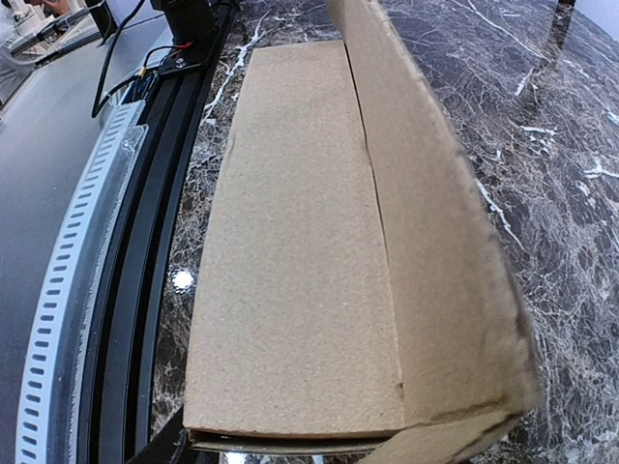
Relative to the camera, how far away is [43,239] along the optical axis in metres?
0.248

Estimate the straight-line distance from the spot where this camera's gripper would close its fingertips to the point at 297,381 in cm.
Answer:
3.5

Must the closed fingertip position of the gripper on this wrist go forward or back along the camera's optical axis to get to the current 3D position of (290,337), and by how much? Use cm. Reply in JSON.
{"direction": "back", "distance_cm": 2.3}

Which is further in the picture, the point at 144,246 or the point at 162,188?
the point at 162,188

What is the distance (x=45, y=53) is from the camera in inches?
24.08

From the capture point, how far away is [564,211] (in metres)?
0.195

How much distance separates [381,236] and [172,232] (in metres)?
0.186

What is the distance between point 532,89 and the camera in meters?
0.272

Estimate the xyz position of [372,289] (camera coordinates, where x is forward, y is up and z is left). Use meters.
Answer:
(0.078, -0.014, -0.018)

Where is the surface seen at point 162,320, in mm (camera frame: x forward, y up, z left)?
(196, -56, 89)

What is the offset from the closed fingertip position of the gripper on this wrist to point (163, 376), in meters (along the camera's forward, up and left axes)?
(0.082, -0.035, 0.083)

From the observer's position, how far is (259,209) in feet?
0.302

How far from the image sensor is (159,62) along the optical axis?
0.386 metres

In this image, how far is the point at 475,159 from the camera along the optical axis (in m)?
0.230

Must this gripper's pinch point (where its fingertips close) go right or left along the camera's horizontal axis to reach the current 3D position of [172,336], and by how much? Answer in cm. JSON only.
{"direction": "left", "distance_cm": 8.0}

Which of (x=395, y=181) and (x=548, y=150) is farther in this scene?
(x=548, y=150)

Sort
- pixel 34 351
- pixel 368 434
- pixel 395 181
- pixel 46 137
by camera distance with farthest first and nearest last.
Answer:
pixel 46 137, pixel 34 351, pixel 395 181, pixel 368 434

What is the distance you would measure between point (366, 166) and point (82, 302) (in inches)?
8.81

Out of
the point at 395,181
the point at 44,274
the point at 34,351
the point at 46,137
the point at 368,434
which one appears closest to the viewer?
the point at 368,434

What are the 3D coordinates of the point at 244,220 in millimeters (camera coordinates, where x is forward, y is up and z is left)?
(90, 3, 15)

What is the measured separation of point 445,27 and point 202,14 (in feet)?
1.071

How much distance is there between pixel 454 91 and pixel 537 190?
0.130 metres

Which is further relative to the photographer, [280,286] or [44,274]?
[44,274]

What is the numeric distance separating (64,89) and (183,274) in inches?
18.58

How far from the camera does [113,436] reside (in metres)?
0.062

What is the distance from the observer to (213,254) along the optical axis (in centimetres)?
8.3

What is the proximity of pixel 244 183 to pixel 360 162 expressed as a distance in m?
0.037
